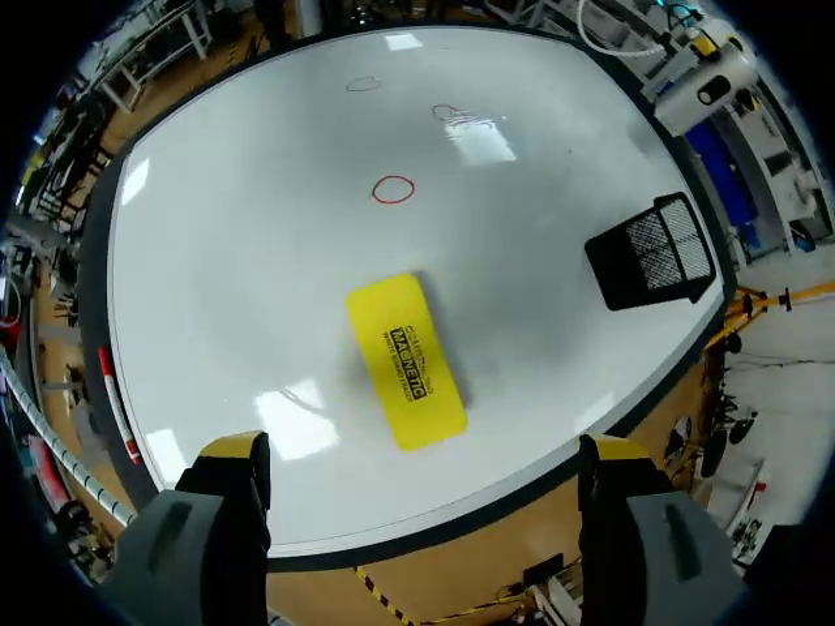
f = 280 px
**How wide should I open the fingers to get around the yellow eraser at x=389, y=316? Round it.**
5 centimeters

